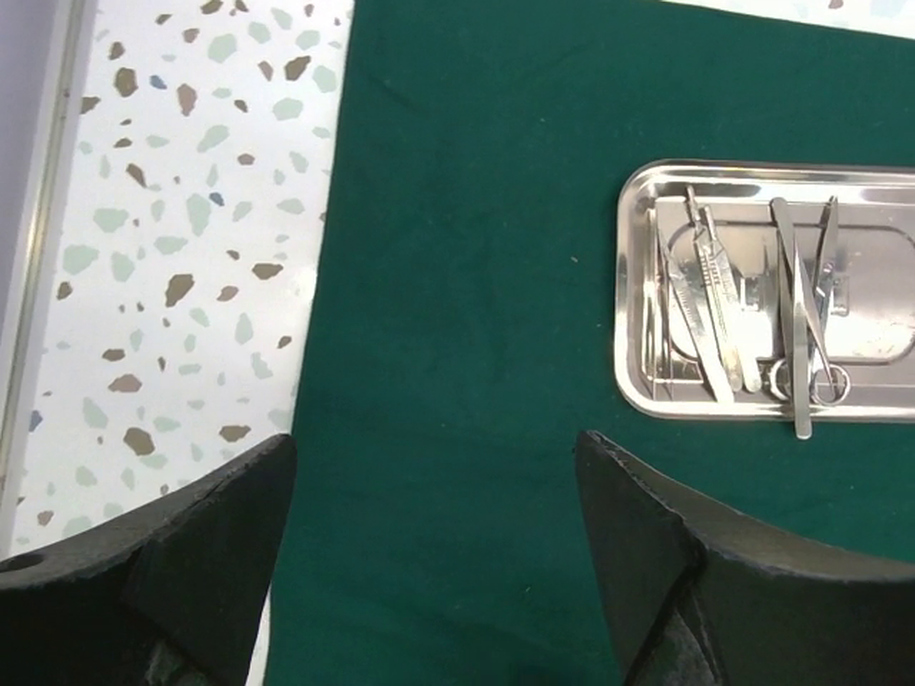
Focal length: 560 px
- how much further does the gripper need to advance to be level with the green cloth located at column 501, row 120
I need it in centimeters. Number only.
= 26.9
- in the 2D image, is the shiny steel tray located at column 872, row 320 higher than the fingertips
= yes
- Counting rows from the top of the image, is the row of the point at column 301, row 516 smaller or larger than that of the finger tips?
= larger
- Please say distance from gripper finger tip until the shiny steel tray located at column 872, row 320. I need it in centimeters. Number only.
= 35.4
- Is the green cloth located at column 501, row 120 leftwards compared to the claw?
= no
